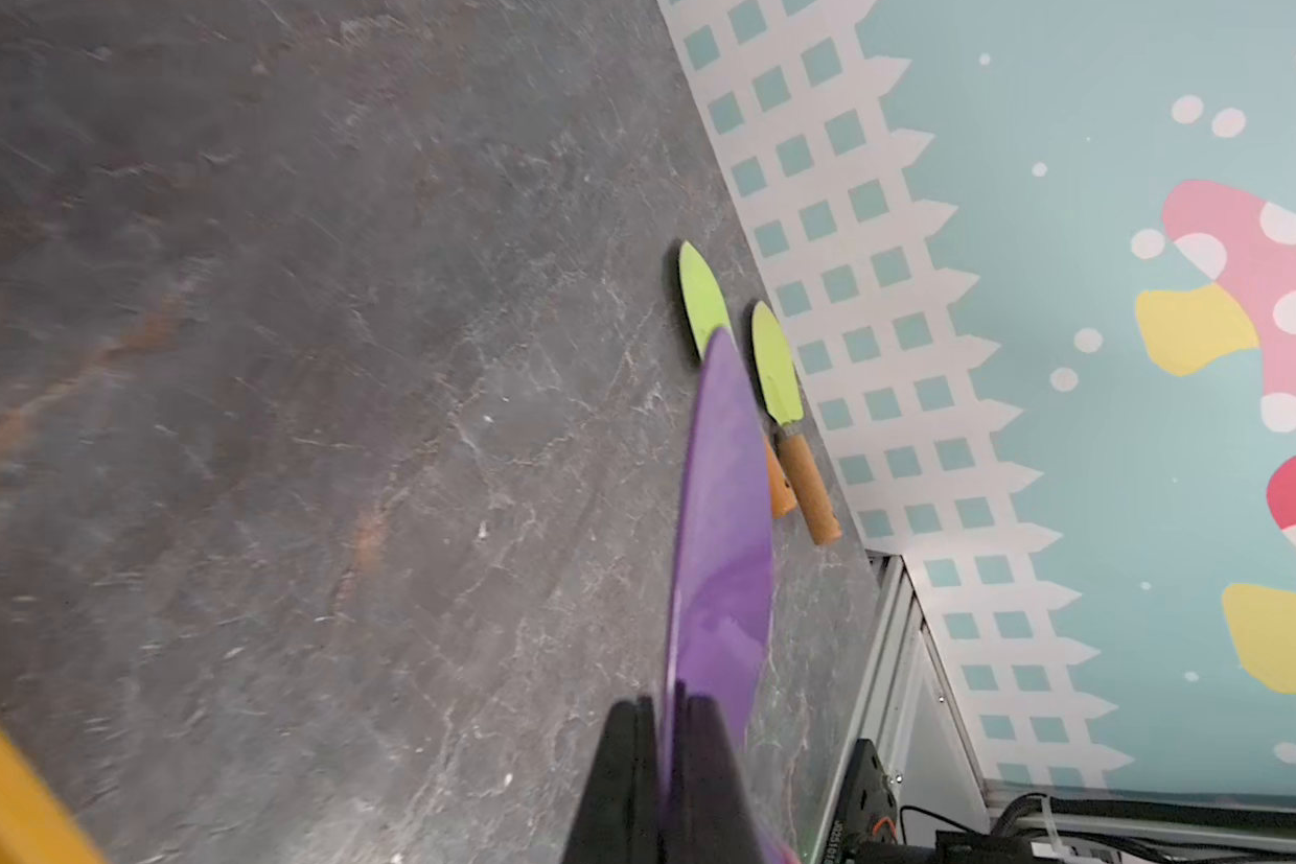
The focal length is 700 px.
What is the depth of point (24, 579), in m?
0.19
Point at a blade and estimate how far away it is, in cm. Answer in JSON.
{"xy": [768, 340], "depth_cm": 58.2}
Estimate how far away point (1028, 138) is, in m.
0.56
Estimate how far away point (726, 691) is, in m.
0.11
